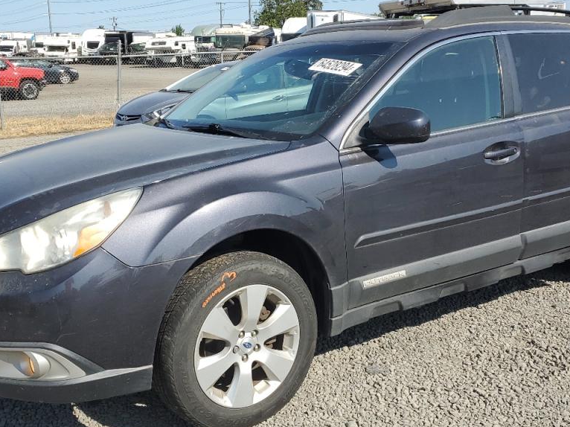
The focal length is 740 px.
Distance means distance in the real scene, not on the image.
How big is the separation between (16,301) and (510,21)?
322 centimetres

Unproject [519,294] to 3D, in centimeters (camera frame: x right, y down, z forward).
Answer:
(155, 53, 489)

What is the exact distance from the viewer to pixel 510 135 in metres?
4.09

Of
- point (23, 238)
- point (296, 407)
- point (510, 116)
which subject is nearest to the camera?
point (23, 238)

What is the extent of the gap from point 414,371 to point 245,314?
112 centimetres

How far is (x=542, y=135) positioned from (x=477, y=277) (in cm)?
91

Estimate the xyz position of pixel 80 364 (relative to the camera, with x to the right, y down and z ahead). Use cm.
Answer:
(-79, 59, 288)

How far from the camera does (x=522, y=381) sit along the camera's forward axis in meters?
3.65

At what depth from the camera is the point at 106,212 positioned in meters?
2.96

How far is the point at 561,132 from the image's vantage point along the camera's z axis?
4.33 metres

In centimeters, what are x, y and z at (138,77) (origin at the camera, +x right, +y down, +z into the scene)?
(-903, -835, 4585)

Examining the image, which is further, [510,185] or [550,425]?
[510,185]

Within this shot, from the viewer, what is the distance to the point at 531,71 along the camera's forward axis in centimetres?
437

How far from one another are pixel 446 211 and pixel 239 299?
4.16 feet

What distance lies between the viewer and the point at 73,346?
9.35 feet

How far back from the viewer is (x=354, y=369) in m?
3.85

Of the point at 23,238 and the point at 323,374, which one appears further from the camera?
the point at 323,374

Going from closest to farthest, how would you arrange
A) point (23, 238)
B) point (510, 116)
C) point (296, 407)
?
point (23, 238)
point (296, 407)
point (510, 116)

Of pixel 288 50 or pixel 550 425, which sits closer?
pixel 550 425

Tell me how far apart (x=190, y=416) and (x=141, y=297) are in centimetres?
57

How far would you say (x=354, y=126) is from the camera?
358 centimetres

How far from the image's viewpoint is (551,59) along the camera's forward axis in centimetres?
453

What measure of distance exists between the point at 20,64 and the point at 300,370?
31.0 meters
